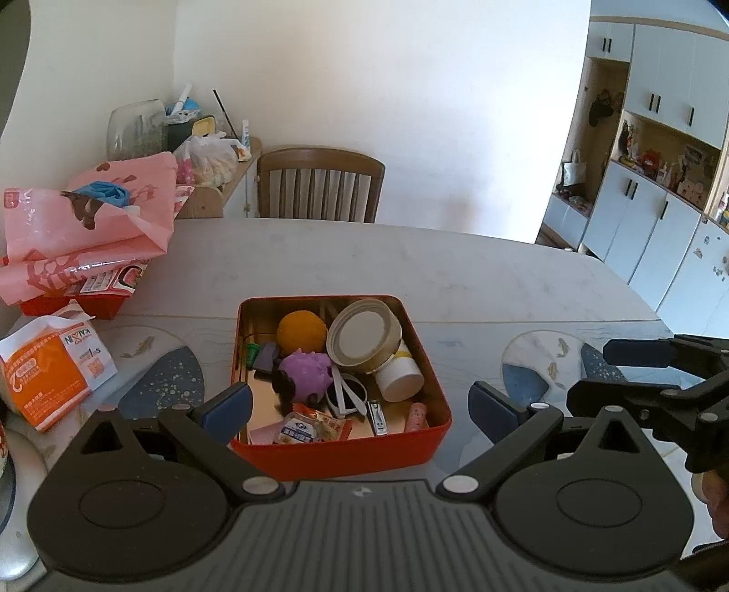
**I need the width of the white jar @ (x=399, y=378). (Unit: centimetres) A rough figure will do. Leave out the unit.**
4

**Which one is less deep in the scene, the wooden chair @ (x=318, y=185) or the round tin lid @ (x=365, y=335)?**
round tin lid

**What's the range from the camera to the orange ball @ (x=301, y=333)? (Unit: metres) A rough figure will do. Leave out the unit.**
0.34

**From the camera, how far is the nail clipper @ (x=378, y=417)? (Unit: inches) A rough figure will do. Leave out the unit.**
12

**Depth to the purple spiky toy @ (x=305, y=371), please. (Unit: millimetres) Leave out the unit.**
302

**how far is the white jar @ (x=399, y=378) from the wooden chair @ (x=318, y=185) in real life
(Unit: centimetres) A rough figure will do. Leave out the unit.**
103

